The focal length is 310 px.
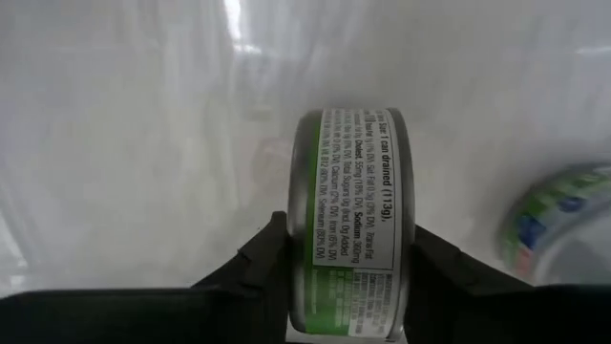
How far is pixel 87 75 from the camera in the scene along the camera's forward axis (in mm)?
151

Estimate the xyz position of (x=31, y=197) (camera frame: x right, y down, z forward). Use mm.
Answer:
(-170, 14, 187)

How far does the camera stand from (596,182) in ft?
0.473

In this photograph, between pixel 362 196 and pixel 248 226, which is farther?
pixel 248 226

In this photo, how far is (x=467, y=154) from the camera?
0.161m

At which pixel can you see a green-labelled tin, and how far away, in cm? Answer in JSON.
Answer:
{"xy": [352, 229], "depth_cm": 7.7}

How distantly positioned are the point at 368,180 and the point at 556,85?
12.5 cm

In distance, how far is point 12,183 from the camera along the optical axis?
7.20 inches

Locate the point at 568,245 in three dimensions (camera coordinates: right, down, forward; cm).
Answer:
(11.6, 3.1, 13.7)

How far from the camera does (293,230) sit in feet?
0.265

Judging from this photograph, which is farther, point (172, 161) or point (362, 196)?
point (172, 161)

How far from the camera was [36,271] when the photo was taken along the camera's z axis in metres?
0.218

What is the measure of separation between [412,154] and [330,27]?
0.076 m

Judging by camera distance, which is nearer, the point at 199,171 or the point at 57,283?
the point at 199,171

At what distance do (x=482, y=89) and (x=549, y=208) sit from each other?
6.8 cm

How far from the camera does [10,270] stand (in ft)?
0.716

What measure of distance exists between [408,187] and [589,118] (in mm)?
131

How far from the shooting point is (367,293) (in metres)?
0.078
